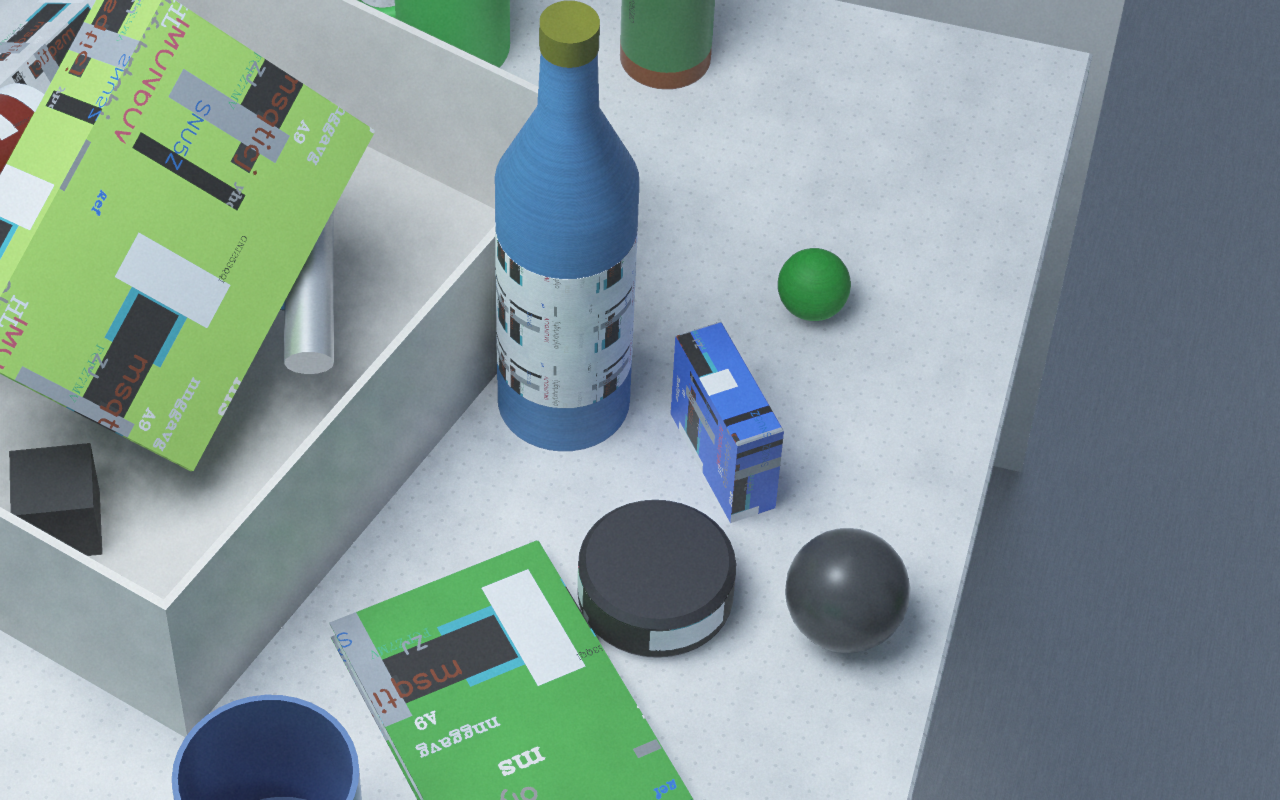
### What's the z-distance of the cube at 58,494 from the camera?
1.59 m

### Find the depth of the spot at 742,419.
1.60 m

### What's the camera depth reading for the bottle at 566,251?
1.54 m

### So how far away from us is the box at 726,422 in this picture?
1.60 m

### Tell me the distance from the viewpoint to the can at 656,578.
1.58 m

